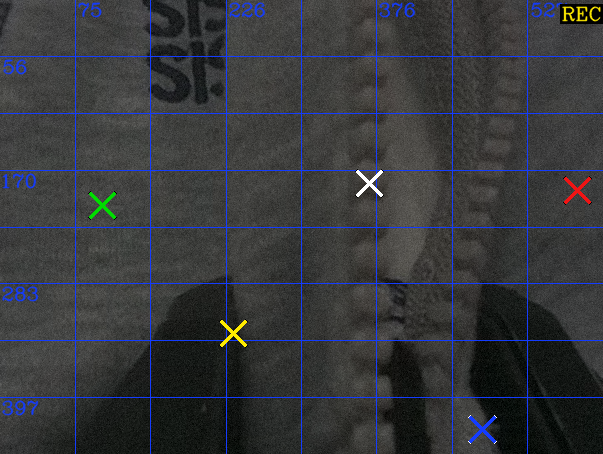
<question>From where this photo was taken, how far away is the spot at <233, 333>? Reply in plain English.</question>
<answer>The spot at <233, 333> sits about 8.0 cm away.</answer>
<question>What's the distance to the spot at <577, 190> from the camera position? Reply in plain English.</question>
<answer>It's about 10.0 cm away.</answer>
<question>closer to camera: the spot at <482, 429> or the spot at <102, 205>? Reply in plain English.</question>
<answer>The spot at <482, 429>, by the look of it.</answer>
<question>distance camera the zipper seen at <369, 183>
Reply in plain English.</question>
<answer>It's roughly 7.7 cm from the lens.</answer>
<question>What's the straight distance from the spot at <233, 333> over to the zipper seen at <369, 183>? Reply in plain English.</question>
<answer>approx 2.5 cm</answer>
